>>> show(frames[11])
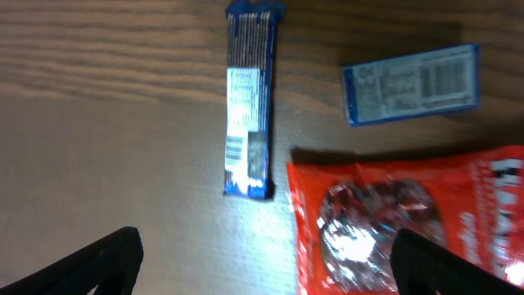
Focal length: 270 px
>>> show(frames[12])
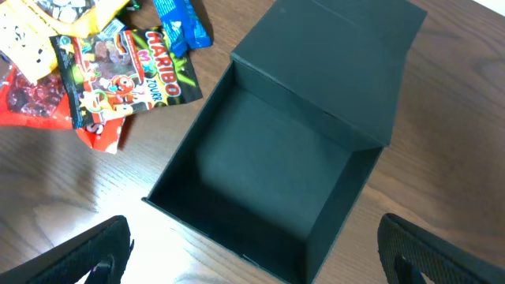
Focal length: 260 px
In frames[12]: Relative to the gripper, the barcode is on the left.
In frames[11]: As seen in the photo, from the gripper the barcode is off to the right.
